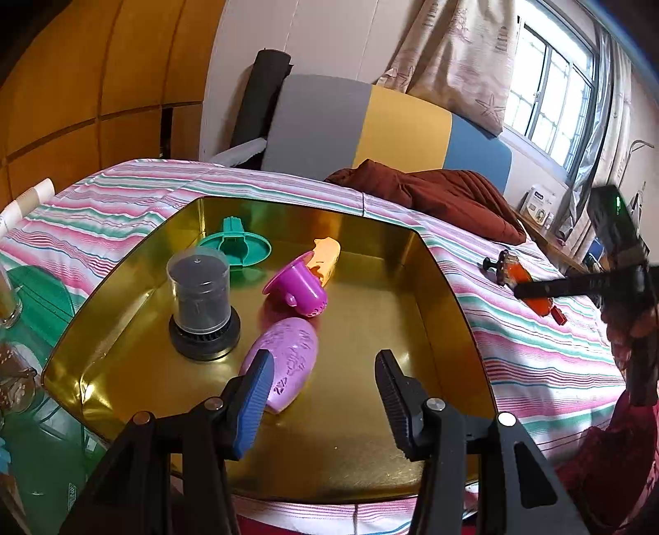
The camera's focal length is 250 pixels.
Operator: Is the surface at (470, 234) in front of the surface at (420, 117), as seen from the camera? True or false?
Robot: True.
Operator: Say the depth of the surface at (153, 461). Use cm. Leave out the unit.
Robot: 4.7
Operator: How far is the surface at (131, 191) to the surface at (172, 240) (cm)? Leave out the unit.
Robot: 29.1
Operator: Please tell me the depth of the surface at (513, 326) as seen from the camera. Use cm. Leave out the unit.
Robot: 27.6
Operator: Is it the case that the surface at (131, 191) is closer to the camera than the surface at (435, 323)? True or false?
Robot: False.
